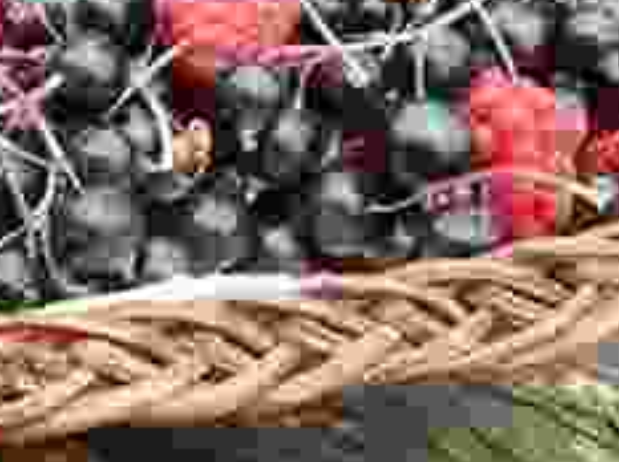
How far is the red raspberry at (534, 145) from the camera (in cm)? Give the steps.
Opposite edges: (524, 77), (524, 239)
True size ≈ 2.2 cm
Apparent size = 239 - 77 = 162 px
Focal length ≈ 2830 px
Depth = focal length · true size / apparent size = 2830 · 2.2 / 162 = 38.4 cm
